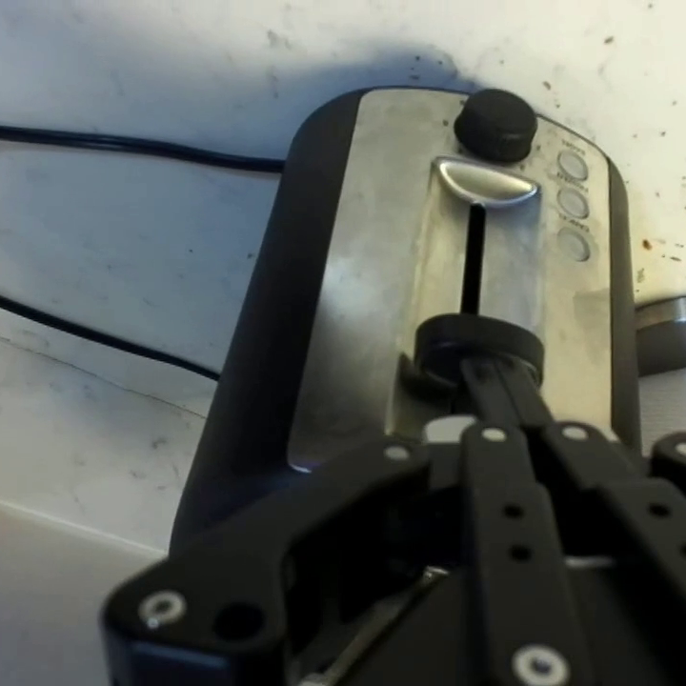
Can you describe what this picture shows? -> A black gripper reaches toward the control panel of a black and silver toaster on a pale, speckled surface.
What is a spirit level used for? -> A spirit level is used to check whether a surface is perfectly horizontal or vertical.
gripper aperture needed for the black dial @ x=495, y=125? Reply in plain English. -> Edge to edge, the black dial @ x=495, y=125 spans 2.6cm.
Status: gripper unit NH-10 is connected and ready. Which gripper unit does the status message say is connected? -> The connected gripper unit is NH-10.
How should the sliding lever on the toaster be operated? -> Press it straight along its slot
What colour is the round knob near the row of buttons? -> Black
